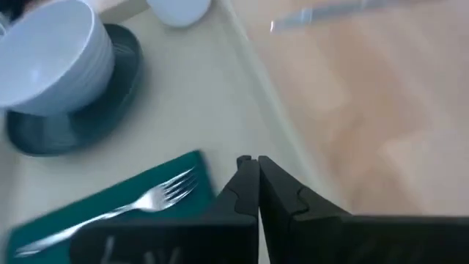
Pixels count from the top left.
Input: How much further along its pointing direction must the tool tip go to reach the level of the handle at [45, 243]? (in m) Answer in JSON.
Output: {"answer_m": 0.090}
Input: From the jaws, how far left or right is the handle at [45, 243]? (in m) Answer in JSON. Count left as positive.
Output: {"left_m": 0.205}
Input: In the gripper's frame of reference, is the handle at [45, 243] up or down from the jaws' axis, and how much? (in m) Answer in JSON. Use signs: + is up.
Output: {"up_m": -0.137}
